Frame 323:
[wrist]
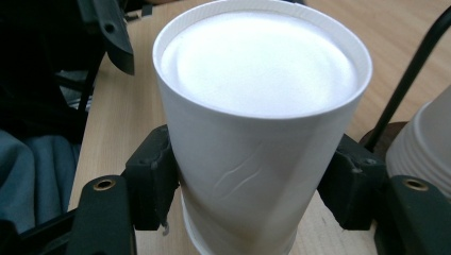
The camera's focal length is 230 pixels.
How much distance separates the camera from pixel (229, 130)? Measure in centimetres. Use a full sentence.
Seen from the camera, pixel (229, 130) lies at a depth of 5.0cm.
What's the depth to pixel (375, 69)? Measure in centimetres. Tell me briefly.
Pixel (375, 69) is at a depth of 26.5cm.
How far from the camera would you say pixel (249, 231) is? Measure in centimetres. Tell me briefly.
The range from the camera to pixel (249, 231) is 7.9cm.
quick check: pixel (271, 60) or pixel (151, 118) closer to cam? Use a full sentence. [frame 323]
When pixel (271, 60) and pixel (151, 118) are compared by distance to the camera, the closer is pixel (271, 60).
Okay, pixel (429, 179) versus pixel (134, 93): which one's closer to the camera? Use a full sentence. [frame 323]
Of pixel (134, 93) and pixel (429, 179), the one nearer the lens is pixel (429, 179).
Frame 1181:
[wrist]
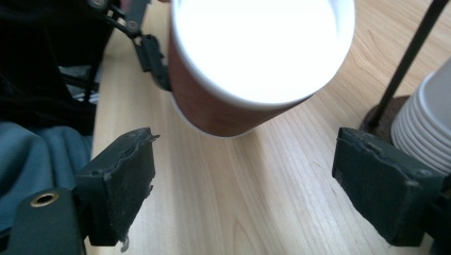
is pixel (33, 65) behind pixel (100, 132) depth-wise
Yes.
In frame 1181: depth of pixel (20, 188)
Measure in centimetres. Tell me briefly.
Pixel (20, 188) has a depth from the camera of 19.0cm.
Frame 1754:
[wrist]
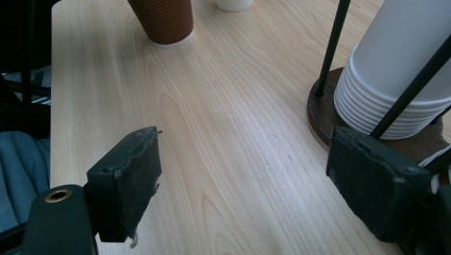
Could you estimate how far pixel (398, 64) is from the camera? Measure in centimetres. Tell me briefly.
Along the camera's viewing axis, pixel (398, 64) is 14.0cm out.
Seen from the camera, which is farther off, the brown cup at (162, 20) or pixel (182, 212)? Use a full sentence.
For the brown cup at (162, 20) versus pixel (182, 212), the deeper object is the brown cup at (162, 20).
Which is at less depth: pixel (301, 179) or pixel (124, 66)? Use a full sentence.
In the comparison between pixel (301, 179) and pixel (124, 66), the closer to the camera is pixel (301, 179).
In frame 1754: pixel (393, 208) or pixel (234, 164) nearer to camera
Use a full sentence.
Comparing how far pixel (393, 208) and pixel (234, 164) are from the camera, the nearer is pixel (393, 208).
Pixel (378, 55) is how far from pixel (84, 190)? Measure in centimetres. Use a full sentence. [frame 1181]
In the real scene, pixel (84, 190) and pixel (378, 55) are separated by 30.5cm, point to point.
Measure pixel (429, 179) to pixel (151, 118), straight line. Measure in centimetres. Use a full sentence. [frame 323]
The actual distance between pixel (429, 179) and pixel (151, 118) is close to 24.4cm.
